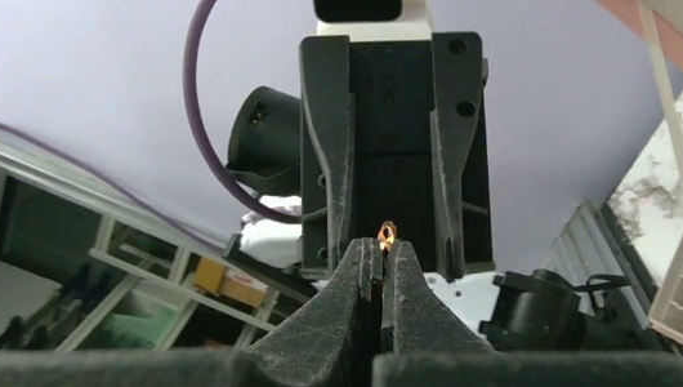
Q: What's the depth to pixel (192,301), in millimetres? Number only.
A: 2774
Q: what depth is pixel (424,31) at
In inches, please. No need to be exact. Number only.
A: 10
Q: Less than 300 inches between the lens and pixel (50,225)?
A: Yes.
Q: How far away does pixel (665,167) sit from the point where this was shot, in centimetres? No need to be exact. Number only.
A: 60
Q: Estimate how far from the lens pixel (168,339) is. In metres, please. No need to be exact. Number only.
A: 2.74
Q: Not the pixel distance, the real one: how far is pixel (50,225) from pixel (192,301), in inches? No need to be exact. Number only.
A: 39
